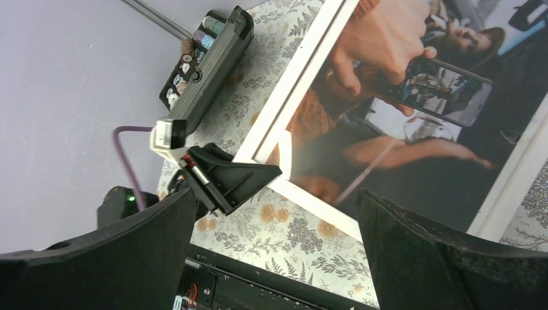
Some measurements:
**Next: the spot at pixel (68,28) or the spot at pixel (198,154), which is closer to the camera?**
the spot at pixel (198,154)

**depth from camera for the spot at pixel (313,62)**
37.4 centimetres

**Measured from the camera, is the spot at pixel (117,67) farther than the spot at pixel (313,201)?**
yep

